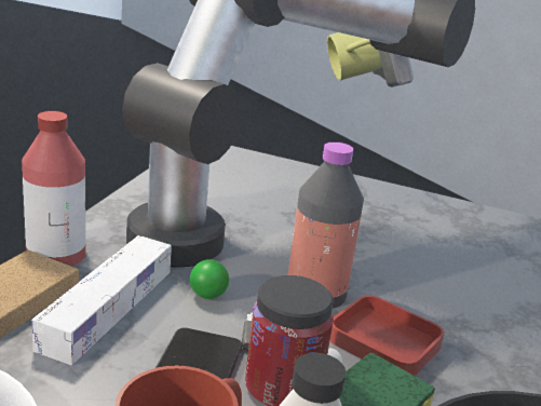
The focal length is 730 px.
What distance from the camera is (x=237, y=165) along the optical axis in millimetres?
1141

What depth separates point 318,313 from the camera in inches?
23.91

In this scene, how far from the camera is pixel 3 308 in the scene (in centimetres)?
70.0

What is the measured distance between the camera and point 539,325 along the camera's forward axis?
2.680 feet

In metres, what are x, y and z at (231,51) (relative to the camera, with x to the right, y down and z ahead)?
(-0.043, -0.167, 0.806)

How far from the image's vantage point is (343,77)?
1.190 m

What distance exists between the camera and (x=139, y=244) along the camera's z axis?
0.810m

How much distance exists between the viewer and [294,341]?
1.996 feet

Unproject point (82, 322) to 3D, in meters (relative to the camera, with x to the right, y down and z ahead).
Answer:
(-0.173, 0.110, 0.670)

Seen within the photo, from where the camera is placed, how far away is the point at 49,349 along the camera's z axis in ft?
2.205

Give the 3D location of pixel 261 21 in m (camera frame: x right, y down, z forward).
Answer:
(-0.010, -0.201, 0.808)

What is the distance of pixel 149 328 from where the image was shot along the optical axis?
734 millimetres
